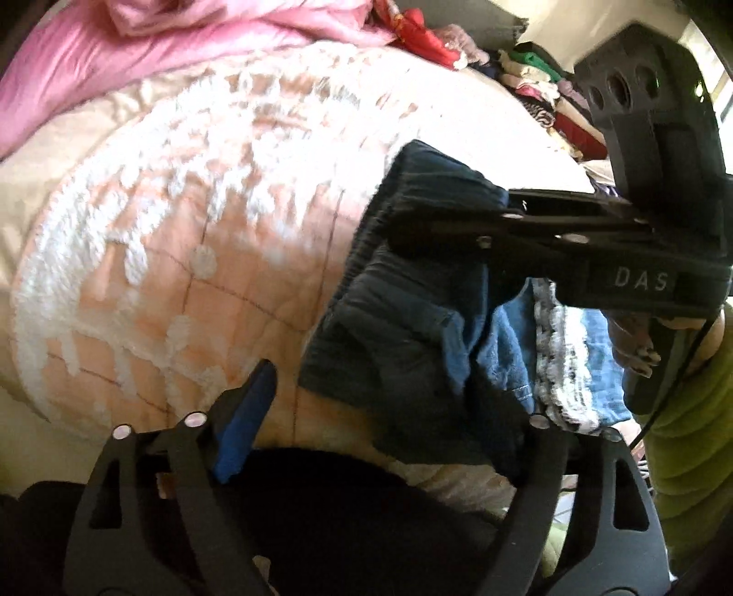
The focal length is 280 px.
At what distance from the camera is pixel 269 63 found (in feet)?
0.984

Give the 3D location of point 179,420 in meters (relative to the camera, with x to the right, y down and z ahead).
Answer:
(-0.094, 0.064, 0.110)

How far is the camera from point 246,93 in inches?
8.82

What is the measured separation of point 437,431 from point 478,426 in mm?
25

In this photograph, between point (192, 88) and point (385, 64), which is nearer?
point (192, 88)

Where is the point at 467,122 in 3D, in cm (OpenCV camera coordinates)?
(16.2, -27.0, 36.6)

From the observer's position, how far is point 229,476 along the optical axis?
0.197 ft

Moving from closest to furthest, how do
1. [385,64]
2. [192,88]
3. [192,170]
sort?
1. [192,170]
2. [192,88]
3. [385,64]

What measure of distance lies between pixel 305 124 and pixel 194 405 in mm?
239

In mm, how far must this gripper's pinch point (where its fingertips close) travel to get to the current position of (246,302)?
69

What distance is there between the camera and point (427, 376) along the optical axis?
0.097m

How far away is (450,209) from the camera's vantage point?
9.7 cm

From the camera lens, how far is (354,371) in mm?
113

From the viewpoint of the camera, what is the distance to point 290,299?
0.480 ft

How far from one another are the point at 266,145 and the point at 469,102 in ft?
1.717

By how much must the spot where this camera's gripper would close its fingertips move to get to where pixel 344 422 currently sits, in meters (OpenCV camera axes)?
(-0.011, 0.034, 0.009)

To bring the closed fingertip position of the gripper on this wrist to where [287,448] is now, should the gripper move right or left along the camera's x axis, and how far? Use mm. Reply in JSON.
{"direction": "left", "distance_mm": 41}

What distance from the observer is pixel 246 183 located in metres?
0.159

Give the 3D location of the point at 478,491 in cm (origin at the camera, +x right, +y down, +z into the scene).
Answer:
(8.5, 15.0, 16.2)

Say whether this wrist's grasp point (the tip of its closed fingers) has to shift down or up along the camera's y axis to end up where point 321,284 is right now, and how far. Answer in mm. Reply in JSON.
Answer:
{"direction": "up", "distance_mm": 39}

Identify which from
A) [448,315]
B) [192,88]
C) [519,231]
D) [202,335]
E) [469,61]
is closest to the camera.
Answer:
[519,231]

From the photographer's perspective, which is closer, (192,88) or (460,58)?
(192,88)

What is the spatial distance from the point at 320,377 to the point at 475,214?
9.1cm

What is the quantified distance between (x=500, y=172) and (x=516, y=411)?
0.335 metres

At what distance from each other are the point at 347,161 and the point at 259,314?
0.143 m

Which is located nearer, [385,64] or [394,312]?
[394,312]

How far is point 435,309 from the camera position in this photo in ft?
0.324
